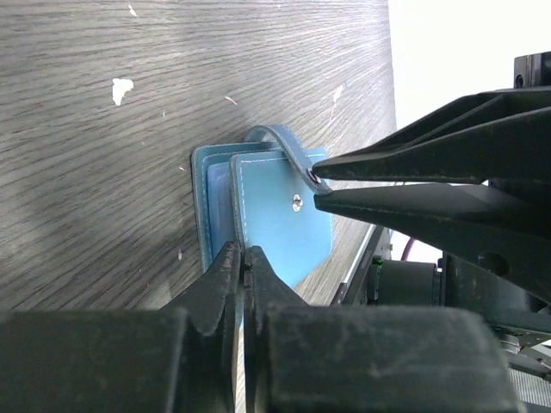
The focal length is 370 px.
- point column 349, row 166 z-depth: 156 mm
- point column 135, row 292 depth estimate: 121 mm
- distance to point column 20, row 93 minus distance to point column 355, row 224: -284 mm
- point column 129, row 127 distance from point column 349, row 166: 87 mm
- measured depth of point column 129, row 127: 118 mm
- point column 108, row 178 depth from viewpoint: 111 mm
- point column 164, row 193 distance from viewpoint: 132 mm
